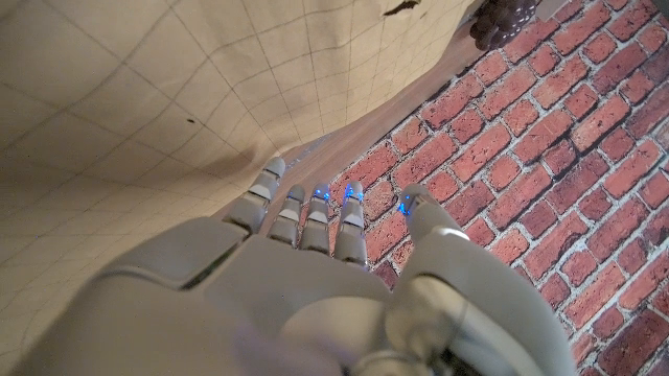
Question: Which sits further from the lens, the surface at column 396, row 66 or the surface at column 237, row 135?
Answer: The surface at column 396, row 66.

Question: Which sits further from the lens, the surface at column 594, row 28 or the surface at column 255, row 15?
Answer: The surface at column 594, row 28.

Question: Which sits further from the lens, the surface at column 70, row 118 or the surface at column 512, row 86?
Answer: The surface at column 512, row 86.

Question: From this vantage point, how far off is the surface at column 188, row 78? Roughly is fine.
Answer: 11 cm.

Question: So how far is the surface at column 255, row 15 from the surface at column 396, row 66? Roughly is fine.
Answer: 13 cm.

Question: Give me the direct distance from the surface at column 237, row 135 to the surface at column 188, row 78. Roughly is fine.
Answer: 6 cm.

Question: Between the surface at column 512, row 86 and the surface at column 70, row 118, how far is it? Roughly is fine.
Answer: 80 cm.

